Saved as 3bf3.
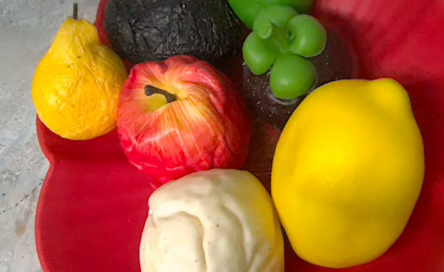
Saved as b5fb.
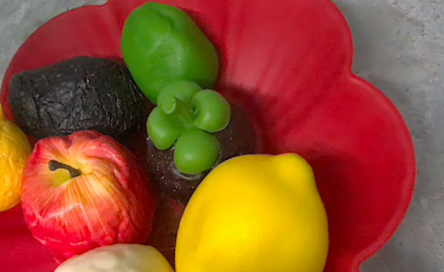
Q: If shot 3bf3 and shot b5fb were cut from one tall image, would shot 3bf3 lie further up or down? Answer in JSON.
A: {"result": "down"}
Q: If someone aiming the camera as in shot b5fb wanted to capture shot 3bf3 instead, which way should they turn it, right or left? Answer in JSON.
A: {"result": "left"}
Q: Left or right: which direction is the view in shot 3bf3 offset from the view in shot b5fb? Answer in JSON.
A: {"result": "left"}
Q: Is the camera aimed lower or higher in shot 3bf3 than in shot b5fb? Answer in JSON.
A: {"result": "lower"}
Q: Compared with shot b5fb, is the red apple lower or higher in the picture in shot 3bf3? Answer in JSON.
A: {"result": "higher"}
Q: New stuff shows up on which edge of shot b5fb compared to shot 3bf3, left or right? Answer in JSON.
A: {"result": "right"}
